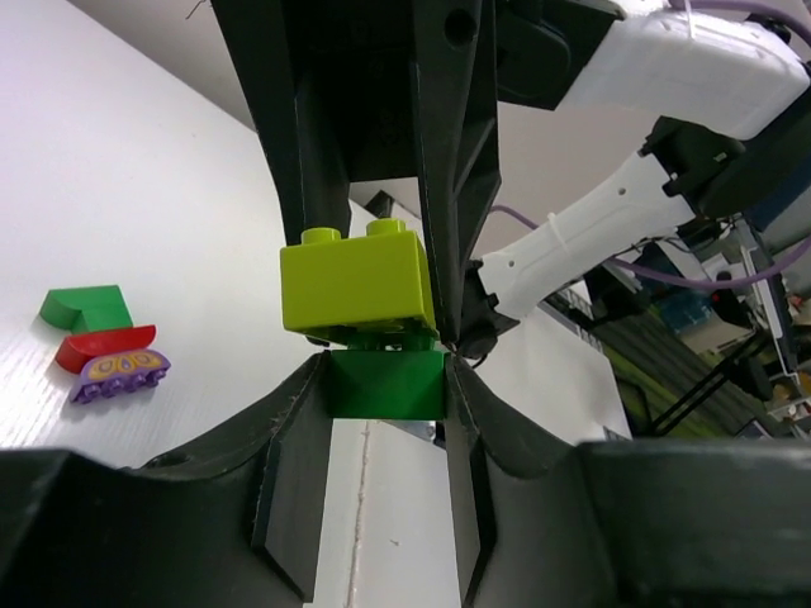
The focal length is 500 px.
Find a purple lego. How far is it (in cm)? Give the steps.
Position in the image: (108, 376)
Edges: (113, 355), (122, 391)
Size in the image = sqrt((122 - 113)^2 + (391 - 355)^2) = 37 px
Real size: about 2.8 cm
Distance = focal length * real size / size in the image = 500 * 2.8 / 37 = 37.8 cm
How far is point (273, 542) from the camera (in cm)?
7.7
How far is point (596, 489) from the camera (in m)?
0.036
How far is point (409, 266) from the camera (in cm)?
10.8
